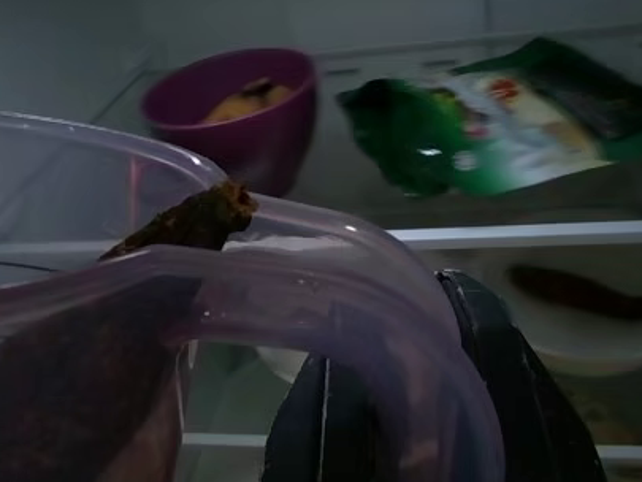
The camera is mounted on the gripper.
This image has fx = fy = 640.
Can you tell how far pixel (579, 328) is from the camera? Reply in plain English. -> Pixel (579, 328) sits 0.425m from the camera.
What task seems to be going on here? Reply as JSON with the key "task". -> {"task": "putting a clear container holding a dark root vegetable into a fridge, or taking it out"}
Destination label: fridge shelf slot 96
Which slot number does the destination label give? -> slot 96
Which sits in front relative to the camera, the point near (512, 122) or pixel (511, 405)? Reply in plain English. -> Of the point near (512, 122) and pixel (511, 405), the one in front from the camera's view is pixel (511, 405).
Distance of pixel (89, 91) from the lens? Reply in plain English. -> Measured from the camera, pixel (89, 91) is 0.508m away.
What's the camera depth reading for pixel (538, 427)? Reply in plain English. -> Pixel (538, 427) sits 0.069m from the camera.
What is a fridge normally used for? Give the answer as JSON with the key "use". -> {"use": "keeping food and drink cold and fresh"}
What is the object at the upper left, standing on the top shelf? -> a purple bowl
